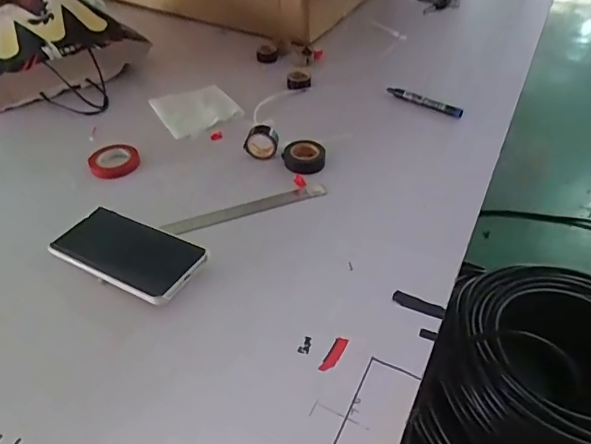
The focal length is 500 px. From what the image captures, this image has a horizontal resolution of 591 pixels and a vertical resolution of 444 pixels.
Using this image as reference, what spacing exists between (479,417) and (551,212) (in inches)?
36.43

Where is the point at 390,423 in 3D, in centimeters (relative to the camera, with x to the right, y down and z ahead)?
(7.4, 15.7, 38.7)

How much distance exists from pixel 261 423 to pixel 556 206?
1.486 meters

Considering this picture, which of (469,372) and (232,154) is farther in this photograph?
(469,372)

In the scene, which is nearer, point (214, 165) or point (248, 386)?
point (248, 386)

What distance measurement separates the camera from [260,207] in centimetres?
57.2

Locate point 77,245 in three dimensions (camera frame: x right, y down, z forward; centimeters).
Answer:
(-22.9, 2.5, 52.1)

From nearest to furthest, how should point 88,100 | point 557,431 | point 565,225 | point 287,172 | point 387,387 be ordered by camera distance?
point 387,387
point 287,172
point 88,100
point 557,431
point 565,225

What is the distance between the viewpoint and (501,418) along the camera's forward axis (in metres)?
0.944

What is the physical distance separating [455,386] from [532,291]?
0.292m

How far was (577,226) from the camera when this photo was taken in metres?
1.591

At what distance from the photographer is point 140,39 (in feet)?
2.765

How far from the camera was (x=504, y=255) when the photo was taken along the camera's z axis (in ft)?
5.076

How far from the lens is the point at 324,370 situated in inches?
16.56

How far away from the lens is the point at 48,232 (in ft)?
1.790

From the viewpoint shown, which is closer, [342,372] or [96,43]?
[342,372]

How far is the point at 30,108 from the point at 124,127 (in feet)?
0.577

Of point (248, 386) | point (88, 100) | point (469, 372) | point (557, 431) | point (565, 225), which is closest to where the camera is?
point (248, 386)

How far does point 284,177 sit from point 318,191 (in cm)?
5.4

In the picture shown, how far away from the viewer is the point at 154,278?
0.475 metres

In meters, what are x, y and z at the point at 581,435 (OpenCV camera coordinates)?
(0.503, 0.374, 0.872)

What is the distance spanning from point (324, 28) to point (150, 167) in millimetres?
614

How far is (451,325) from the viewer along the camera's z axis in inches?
39.94
